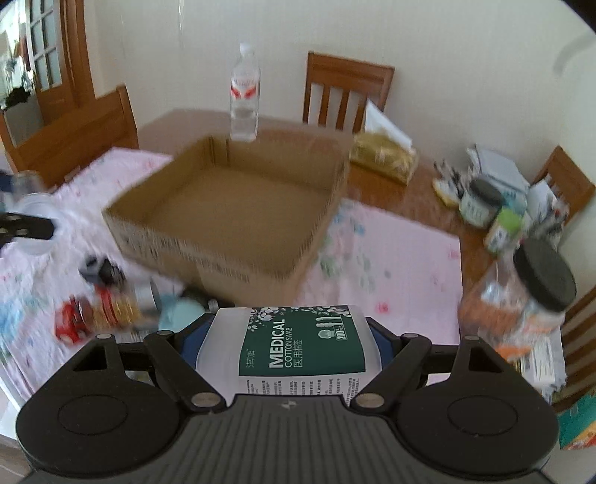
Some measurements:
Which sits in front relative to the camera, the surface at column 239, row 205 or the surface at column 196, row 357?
The surface at column 196, row 357

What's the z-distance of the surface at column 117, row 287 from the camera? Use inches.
10.3 in

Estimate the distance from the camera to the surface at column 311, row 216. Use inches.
15.6 in

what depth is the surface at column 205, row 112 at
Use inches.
27.8 in

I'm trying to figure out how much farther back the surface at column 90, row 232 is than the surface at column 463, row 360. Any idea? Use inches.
11.4 in

